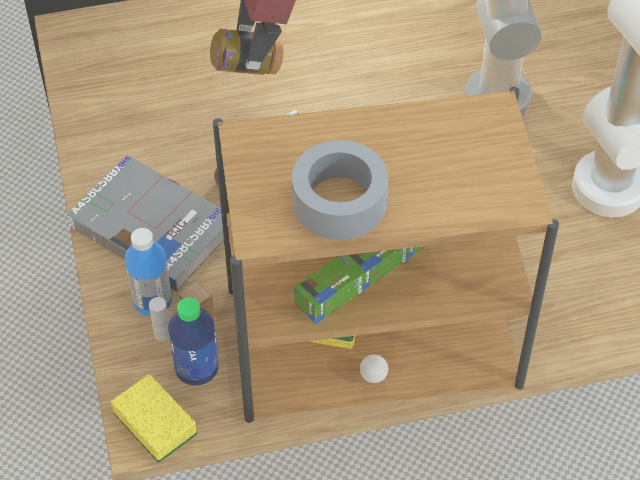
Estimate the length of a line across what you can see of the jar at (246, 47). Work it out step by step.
Actual size ≈ 6.0 cm
Endpoints: (244, 72), (248, 31)
Size in pixels = √((248 - 244)² + (72 - 31)²) = 41 px
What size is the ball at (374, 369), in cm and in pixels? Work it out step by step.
Actual size ≈ 3.9 cm
Endpoints: (374, 354), (374, 382)
Size in pixels = 382 - 354 = 28 px
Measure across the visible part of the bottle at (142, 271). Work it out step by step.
Actual size ≈ 5.5 cm
Endpoints: (128, 274), (167, 268)
Size in pixels = √((167 - 128)² + (274 - 268)²) = 39 px
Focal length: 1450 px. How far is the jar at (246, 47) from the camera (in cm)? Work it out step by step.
Distance from the camera = focal length · actual size / size in pixels = 1450 · 6.0 / 41 = 212.2 cm
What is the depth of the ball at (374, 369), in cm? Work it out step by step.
Distance from the camera = focal length · actual size / size in pixels = 1450 · 3.9 / 28 = 202.0 cm
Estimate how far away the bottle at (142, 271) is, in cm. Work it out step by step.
Distance from the camera = focal length · actual size / size in pixels = 1450 · 5.5 / 39 = 204.5 cm
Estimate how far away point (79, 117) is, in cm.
234.9
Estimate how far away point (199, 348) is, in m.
1.98
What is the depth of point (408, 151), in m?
1.81
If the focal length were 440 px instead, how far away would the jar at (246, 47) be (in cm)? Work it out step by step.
Distance from the camera = focal length · actual size / size in pixels = 440 · 6.0 / 41 = 64.4 cm
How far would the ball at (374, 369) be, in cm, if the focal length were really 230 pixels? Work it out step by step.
Distance from the camera = focal length · actual size / size in pixels = 230 · 3.9 / 28 = 32.0 cm
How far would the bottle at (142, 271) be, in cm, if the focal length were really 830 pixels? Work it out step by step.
Distance from the camera = focal length · actual size / size in pixels = 830 · 5.5 / 39 = 117.1 cm
